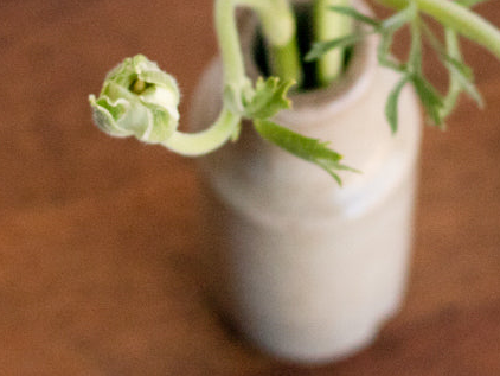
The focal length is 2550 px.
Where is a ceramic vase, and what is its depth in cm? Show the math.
Location: (312, 218)
Opposite edges: (289, 358), (363, 39)
Span in the image = √((363 - 289)² + (358 - 39)²) = 327 px
True span ≈ 8.1 cm
Distance = focal length · true span / span in the image = 2550 · 8.1 / 327 = 63.2 cm
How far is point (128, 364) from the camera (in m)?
0.708
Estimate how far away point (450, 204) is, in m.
0.732
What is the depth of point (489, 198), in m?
0.732
